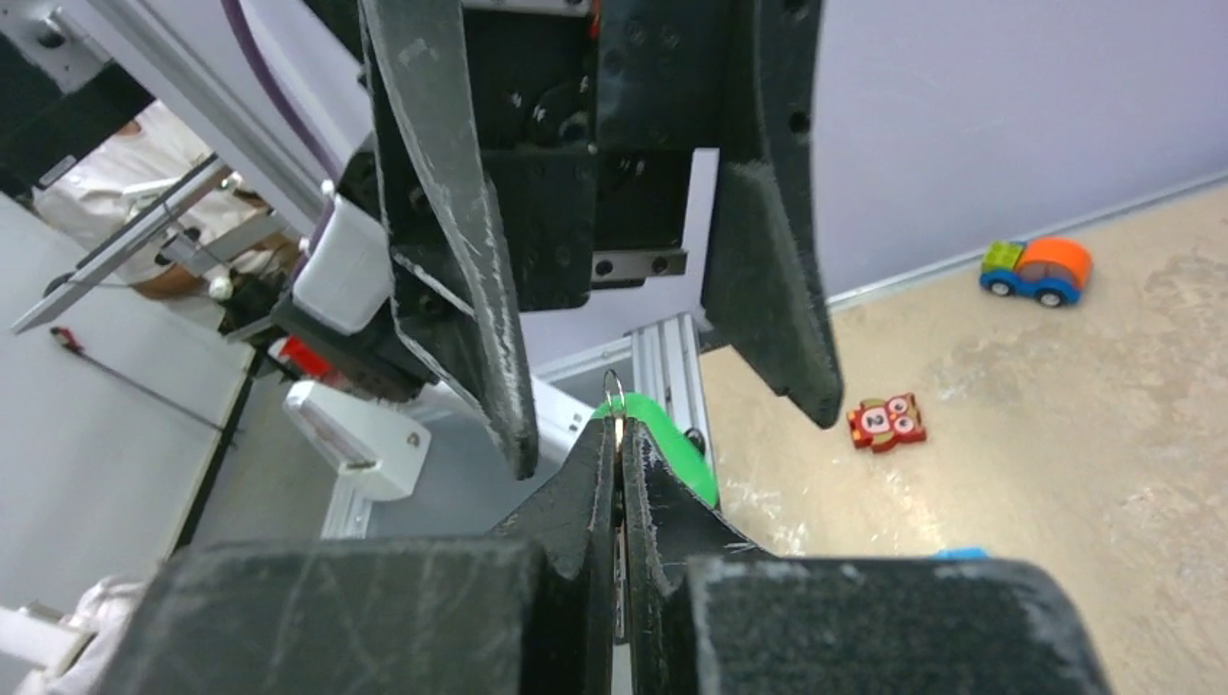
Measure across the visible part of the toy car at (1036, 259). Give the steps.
Physical size ~ 6.2 cm
Edge pixels: (1028, 298), (1042, 238)
Size in the image = sqrt((1042 - 1028)**2 + (298 - 238)**2) = 62 px
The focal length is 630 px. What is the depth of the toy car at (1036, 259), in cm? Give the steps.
Distance from the camera = focal length * physical size / size in the image = 630 * 6.2 / 62 = 63.0 cm
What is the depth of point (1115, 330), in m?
0.61
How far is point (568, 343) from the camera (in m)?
0.91
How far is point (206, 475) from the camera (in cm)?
255.3
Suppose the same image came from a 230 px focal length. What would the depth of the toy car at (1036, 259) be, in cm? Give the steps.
Distance from the camera = focal length * physical size / size in the image = 230 * 6.2 / 62 = 23.0 cm
